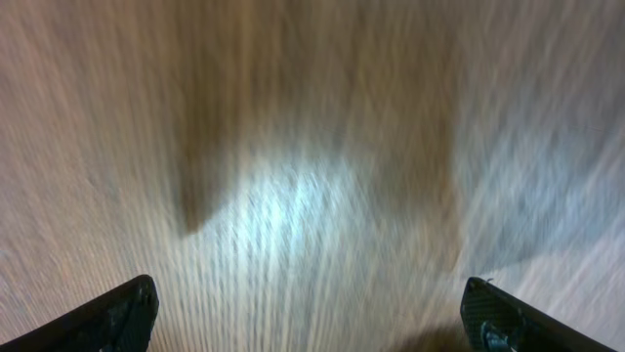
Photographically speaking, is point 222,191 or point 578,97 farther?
point 222,191

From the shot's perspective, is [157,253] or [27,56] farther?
[157,253]

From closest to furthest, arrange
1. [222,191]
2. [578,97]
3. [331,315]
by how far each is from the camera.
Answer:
[578,97] < [222,191] < [331,315]

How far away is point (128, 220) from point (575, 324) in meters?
0.162

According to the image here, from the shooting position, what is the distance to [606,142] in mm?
79

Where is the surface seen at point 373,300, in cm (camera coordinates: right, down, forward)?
(2.4, 4.6, 11.6)

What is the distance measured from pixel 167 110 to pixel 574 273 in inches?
5.28

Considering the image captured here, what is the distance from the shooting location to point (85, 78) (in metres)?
0.090

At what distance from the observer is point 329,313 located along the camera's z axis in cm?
12.3

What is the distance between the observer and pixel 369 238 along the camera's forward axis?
103 mm

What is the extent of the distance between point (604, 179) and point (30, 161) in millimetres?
176

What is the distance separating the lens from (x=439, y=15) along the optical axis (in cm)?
7.1

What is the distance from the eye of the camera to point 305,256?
111 mm

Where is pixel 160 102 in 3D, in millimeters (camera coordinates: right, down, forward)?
(-43, -21, 90)

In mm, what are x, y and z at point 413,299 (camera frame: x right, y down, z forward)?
(37, 45, 113)

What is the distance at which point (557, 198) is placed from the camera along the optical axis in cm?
8.8

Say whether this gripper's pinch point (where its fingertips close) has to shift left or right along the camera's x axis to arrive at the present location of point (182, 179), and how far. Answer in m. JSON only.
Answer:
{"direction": "left", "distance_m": 0.041}

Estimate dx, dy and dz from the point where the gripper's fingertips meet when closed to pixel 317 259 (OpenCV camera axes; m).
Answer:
(0.003, -0.005, 0.016)

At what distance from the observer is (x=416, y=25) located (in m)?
0.072

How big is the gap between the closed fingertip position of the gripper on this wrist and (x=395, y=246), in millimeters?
31

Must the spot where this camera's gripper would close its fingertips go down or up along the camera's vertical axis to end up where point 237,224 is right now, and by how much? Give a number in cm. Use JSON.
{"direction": "up", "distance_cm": 1.8}

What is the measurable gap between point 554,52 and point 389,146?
42mm

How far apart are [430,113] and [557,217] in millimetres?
50

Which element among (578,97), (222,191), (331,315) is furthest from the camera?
(331,315)

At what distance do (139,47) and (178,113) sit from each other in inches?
0.77

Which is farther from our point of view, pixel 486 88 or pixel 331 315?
pixel 331 315

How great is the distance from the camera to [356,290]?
11.5 cm
